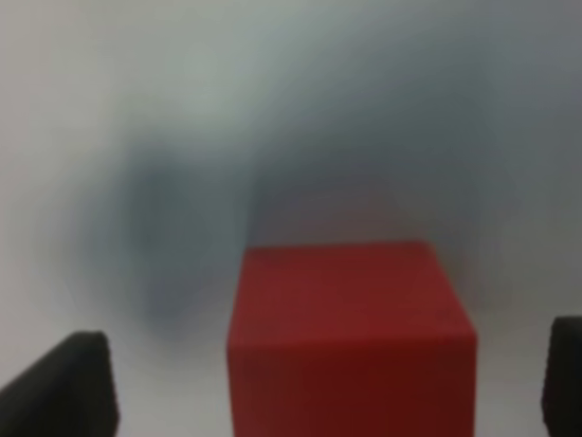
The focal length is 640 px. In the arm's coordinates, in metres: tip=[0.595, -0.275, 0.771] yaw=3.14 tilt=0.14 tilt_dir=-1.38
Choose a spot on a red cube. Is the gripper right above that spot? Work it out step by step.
Red cube: pixel (348, 345)
Where the gripper would land: (323, 360)
Error right in the picture ≈ 0.004 m
Error up in the picture ≈ 0.010 m
Picture right, in the arm's axes = (cos(yaw), sin(yaw)) = (cos(3.14), sin(3.14)) = (-1.000, 0.002)
Picture up, in the arm's axes = (-sin(yaw), cos(yaw)) = (-0.002, -1.000)
Move = error right × picture right + error up × picture up = 0.004 × (-1.000, 0.002) + 0.010 × (-0.002, -1.000) = (-0.004, -0.010) m
New position = tip + move = (0.595, -0.275) + (-0.004, -0.010) = (0.591, -0.285) m
Distance to move = √((-0.004)² + (-0.010)²) = 0.011 m
Lined up (within 0.02 m)? 0.011 < 0.02, so yes
